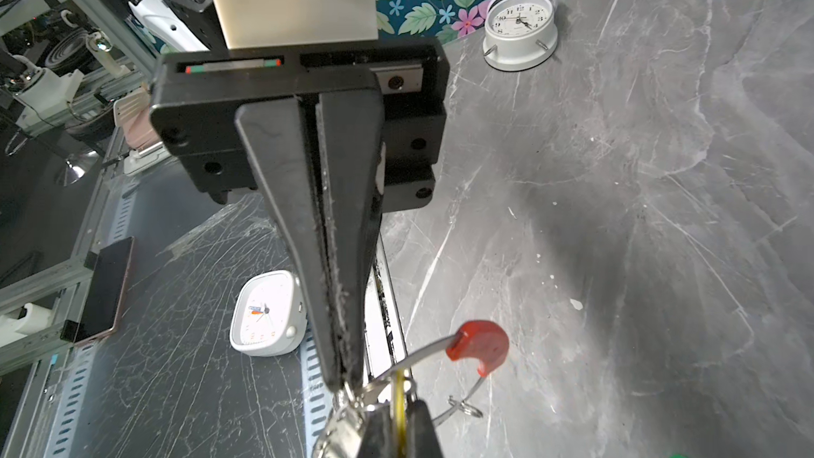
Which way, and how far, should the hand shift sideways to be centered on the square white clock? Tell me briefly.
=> Around 15.1 cm left.
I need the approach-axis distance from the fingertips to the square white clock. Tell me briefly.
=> I'd say 27.9 cm.
